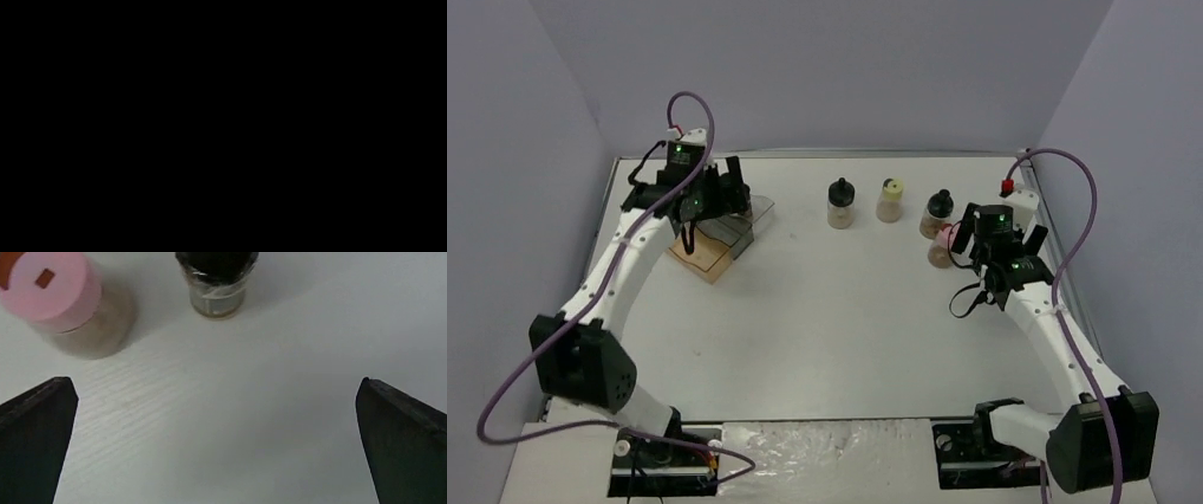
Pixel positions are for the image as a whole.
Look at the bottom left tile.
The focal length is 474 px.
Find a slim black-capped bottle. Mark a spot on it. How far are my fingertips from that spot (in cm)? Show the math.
Where the fingertips would meet: pixel (213, 388), depth ≈ 14.9 cm
Slim black-capped bottle: pixel (217, 257), depth ≈ 23.2 cm
Ahead = object depth − fingertip depth = 23.2 − 14.9 = 8.3 cm
Right of the fingertips ≈ 0.2 cm
Down from the fingertips ≈ -5.2 cm
Straight-line distance = √(ahead² + right² + down²) = √(8.3² + 0.2² + (-5.2)²) = 9.8 cm
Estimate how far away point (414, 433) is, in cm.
10.4
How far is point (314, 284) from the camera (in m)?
0.337
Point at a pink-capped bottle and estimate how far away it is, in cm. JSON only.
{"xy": [55, 288], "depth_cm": 22.4}
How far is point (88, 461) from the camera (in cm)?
31.1
